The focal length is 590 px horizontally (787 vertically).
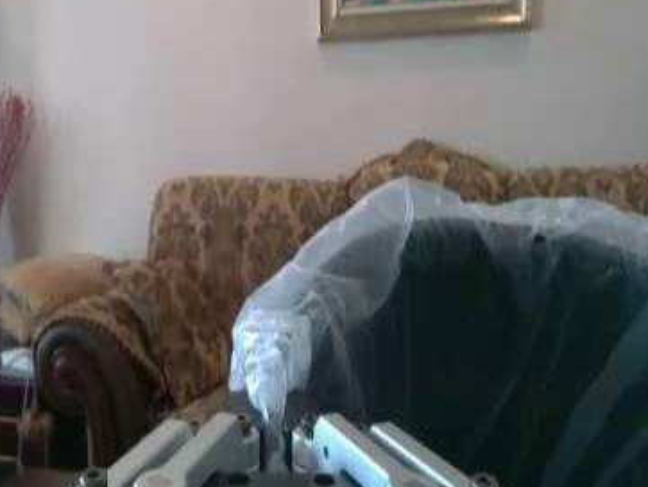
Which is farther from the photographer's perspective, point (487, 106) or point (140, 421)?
point (487, 106)

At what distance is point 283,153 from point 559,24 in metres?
1.106

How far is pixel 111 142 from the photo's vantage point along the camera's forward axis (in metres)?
2.437

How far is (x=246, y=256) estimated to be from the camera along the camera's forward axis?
2.087 metres

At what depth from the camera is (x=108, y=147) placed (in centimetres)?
243.9

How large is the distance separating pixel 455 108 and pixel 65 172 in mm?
1663

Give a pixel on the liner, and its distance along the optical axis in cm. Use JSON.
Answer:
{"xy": [278, 333], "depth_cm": 21.9}

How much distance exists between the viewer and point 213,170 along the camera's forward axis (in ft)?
7.921

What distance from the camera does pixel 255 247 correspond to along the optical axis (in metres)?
2.091

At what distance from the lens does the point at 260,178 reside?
7.146 ft

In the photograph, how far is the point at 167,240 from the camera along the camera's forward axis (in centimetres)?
211.1

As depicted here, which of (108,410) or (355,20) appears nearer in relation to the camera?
(108,410)

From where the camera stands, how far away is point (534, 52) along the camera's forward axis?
2.337 meters

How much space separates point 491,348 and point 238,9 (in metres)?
2.286

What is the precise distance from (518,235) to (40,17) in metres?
2.667

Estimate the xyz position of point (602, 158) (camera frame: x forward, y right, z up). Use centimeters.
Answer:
(233.6, 102.4, 24.3)

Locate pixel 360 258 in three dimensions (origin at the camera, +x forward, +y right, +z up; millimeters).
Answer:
(250, 14, -4)
